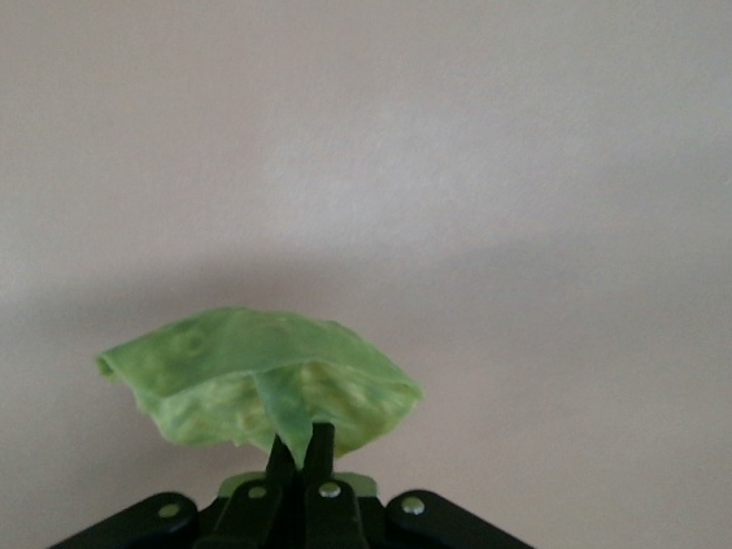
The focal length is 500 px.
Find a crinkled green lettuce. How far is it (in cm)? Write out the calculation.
Pixel: (236, 374)
Opposite edges: (104, 352), (407, 412)
Size in pixels = sqrt((407 - 104)**2 + (412 - 352)**2) = 309 px
True size ~ 9.2 cm
Distance from the camera = focal length * true size / size in pixels = 500 * 9.2 / 309 = 14.9 cm
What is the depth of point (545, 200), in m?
0.29
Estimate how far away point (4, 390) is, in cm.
28.1
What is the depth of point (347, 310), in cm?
28.8
